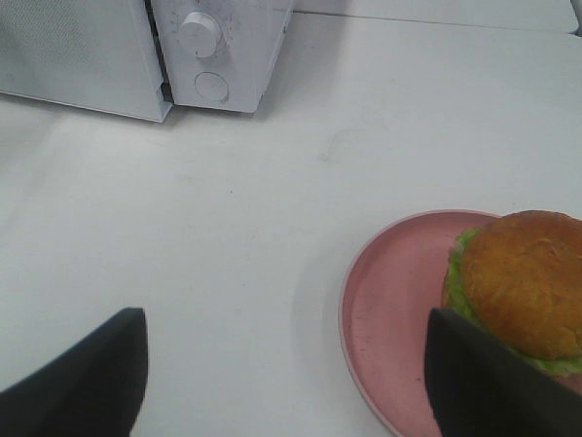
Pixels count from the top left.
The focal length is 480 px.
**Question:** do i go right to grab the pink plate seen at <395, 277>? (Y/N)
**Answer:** Y

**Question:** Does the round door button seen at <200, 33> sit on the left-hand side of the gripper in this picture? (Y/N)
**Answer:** Y

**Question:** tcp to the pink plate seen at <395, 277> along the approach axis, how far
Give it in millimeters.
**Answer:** Approximately 240mm

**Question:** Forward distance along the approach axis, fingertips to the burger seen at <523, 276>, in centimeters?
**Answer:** Approximately 13.0cm

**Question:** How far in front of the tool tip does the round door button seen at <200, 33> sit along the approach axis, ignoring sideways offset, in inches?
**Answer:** Approximately 14.4in

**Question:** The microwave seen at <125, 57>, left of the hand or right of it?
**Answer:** Left

